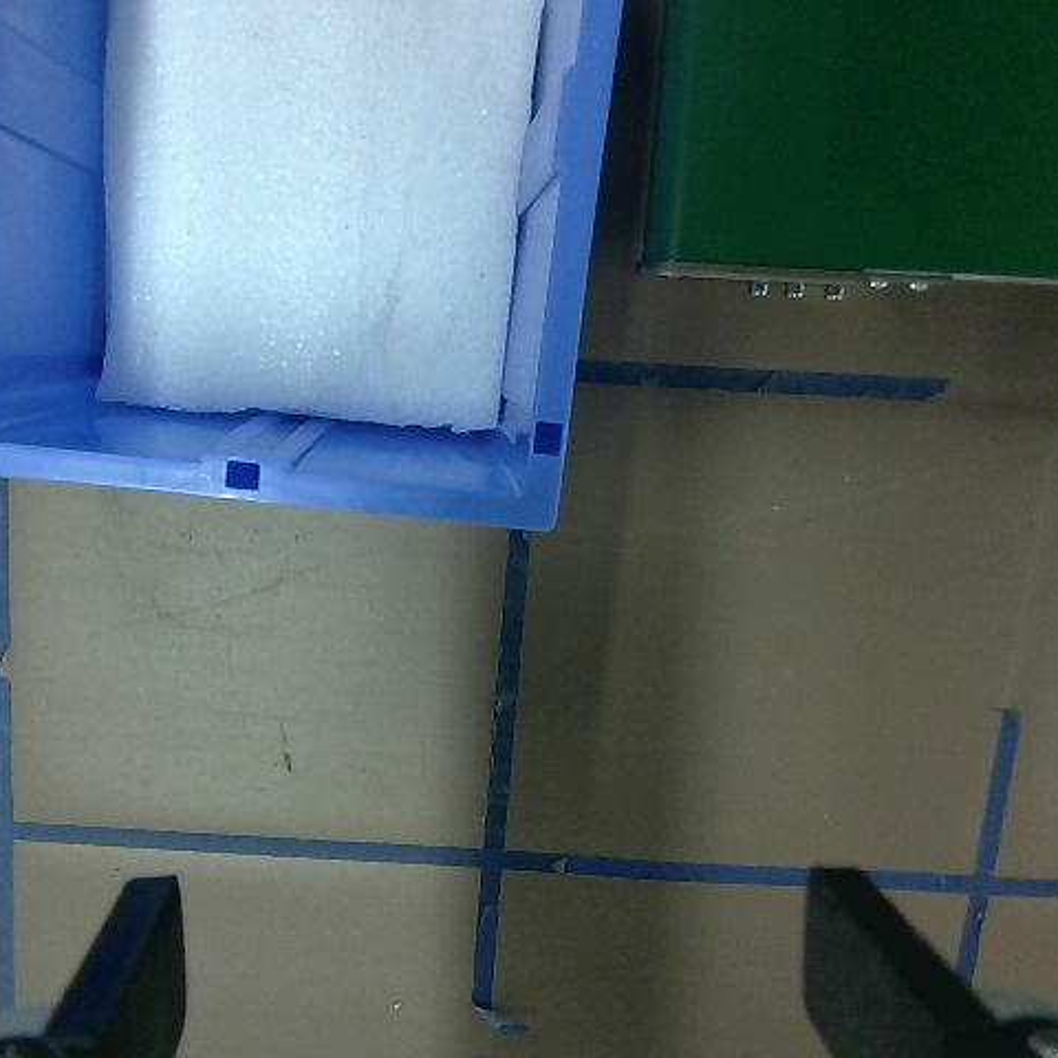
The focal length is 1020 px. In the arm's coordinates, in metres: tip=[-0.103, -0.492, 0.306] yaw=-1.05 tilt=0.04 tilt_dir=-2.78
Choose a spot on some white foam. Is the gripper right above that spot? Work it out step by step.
White foam: pixel (316, 153)
Spot straight below the gripper: (442, 557)
Offset right in the picture ≈ -0.048 m
Offset up in the picture ≈ 0.170 m
Picture right, in the arm's axes = (cos(yaw), sin(yaw)) = (cos(-1.05), sin(-1.05)) = (0.498, -0.867)
Picture up, in the arm's axes = (-sin(yaw), cos(yaw)) = (0.867, 0.498)
Move = offset right × picture right + offset up × picture up = -0.048 × (0.498, -0.867) + 0.170 × (0.867, 0.498) = (0.123, 0.126) m
Goal = tip + move = (-0.103, -0.492) + (0.123, 0.126) = (0.020, -0.366) m
Length of the move = √(0.123² + 0.126²) = 0.176 m
Lined up (within 0.02 m)? 0.176 ≥ 0.02, so no
